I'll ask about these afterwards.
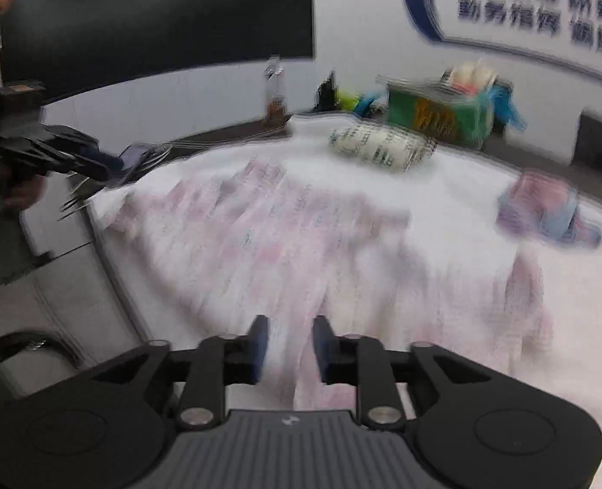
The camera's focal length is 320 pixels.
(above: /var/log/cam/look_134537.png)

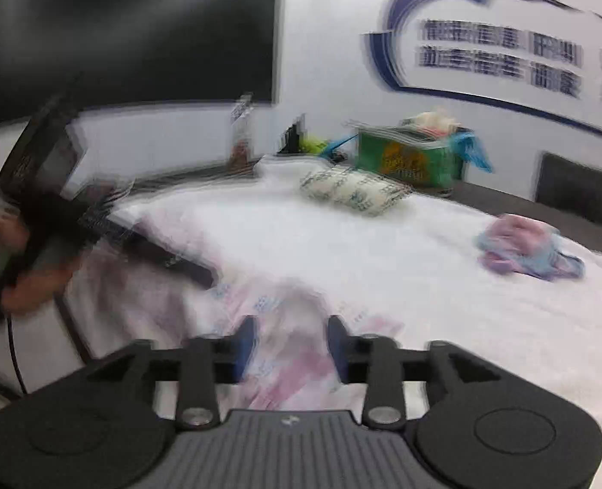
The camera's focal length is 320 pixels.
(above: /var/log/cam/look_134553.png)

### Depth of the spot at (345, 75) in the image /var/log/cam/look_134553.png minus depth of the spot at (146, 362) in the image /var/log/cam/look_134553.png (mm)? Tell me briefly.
The spot at (345, 75) in the image /var/log/cam/look_134553.png is 2583 mm farther back.

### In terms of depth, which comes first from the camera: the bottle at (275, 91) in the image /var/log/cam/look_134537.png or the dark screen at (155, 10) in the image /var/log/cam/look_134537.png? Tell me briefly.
Should be the bottle.

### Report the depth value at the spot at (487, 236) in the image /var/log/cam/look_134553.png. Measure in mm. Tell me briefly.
That's 444 mm.

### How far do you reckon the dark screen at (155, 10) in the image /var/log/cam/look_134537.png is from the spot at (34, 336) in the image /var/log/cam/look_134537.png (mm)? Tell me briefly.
Roughly 2006 mm.

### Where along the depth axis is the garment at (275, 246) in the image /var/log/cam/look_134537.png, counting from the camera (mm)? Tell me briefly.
Depth: 325 mm.

